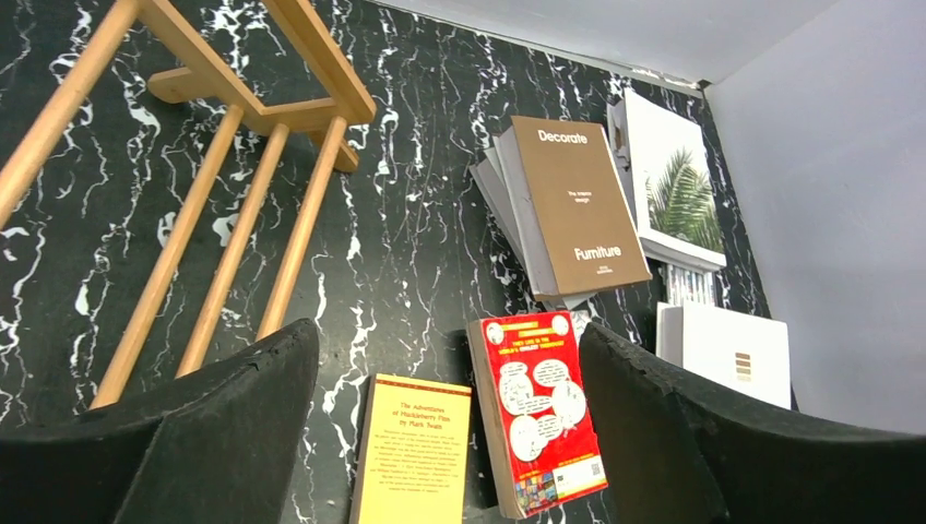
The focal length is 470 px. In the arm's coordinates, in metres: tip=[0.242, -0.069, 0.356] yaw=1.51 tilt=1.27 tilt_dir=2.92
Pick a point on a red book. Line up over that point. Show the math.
Red book: pixel (548, 472)
Spot straight below the gripper: (287, 399)
Offset right in the picture: about 0.257 m
Offset up in the picture: about -0.065 m
Picture right, in the arm's axes = (cos(yaw), sin(yaw)) = (cos(1.51), sin(1.51)) = (0.061, 0.998)
Picture up, in the arm's axes = (-sin(yaw), cos(yaw)) = (-0.998, 0.061)
Move = offset right * picture right + offset up * picture up = 0.257 * (0.061, 0.998) + (-0.065) * (-0.998, 0.061) = (0.081, 0.253) m
New position = tip + move = (0.242, -0.069) + (0.081, 0.253) = (0.323, 0.184) m
Length of the move = sqrt(0.081^2 + 0.253^2) = 0.266 m
Lined up before moving (within 0.02 m)? 0.266 >= 0.02, so no
